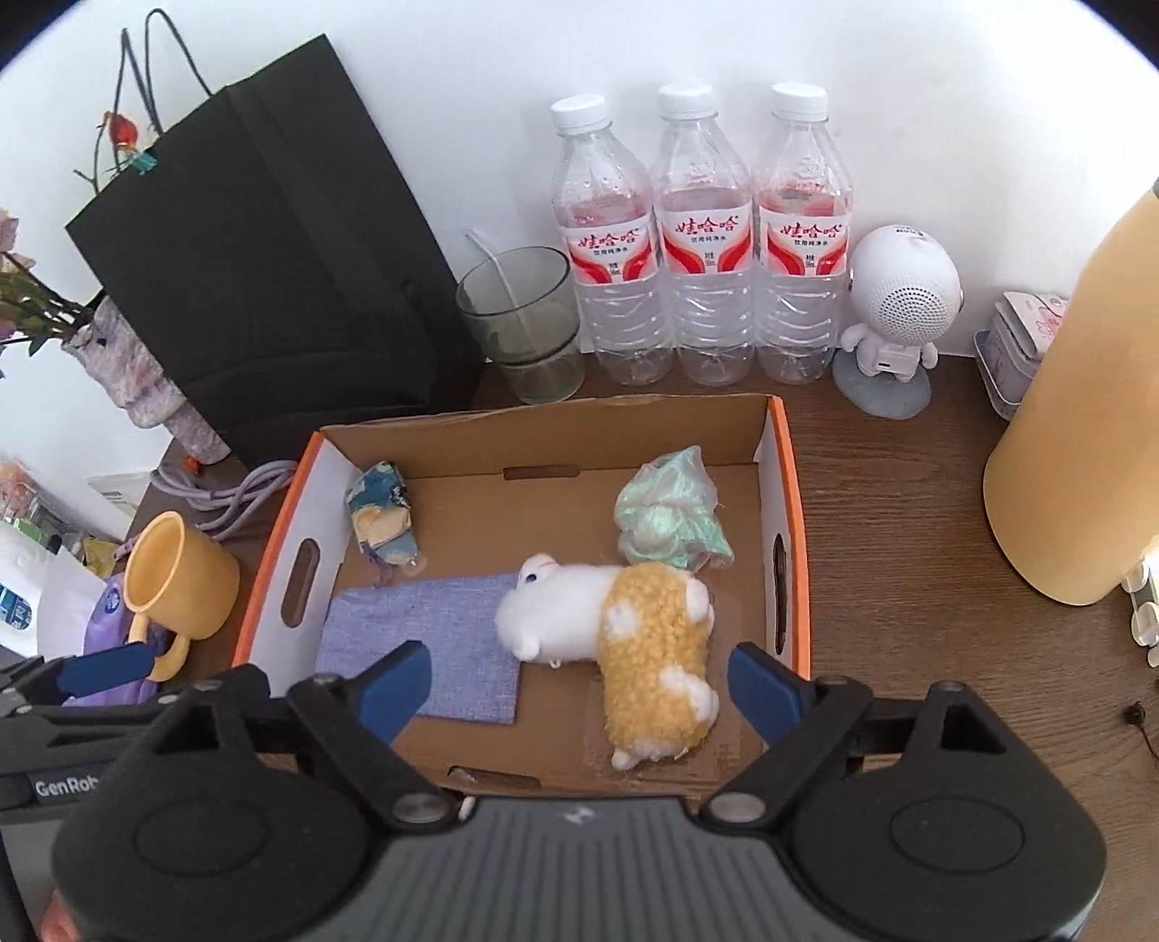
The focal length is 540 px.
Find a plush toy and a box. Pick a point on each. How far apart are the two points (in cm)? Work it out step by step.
Plush toy: at (661, 704), depth ~ 24.4 cm
Box: at (508, 485), depth ~ 39.3 cm
Gap in the image plane ~ 14.6 cm
Depth gap = 39.3 - 24.4 = 14.9 cm
Total distance = sqrt(gap in the image plane**2 + depth gap**2) = sqrt(14.6**2 + 14.9**2) = 20.9 cm
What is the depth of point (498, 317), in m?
0.33
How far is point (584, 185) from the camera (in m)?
0.28
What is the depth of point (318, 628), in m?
0.36
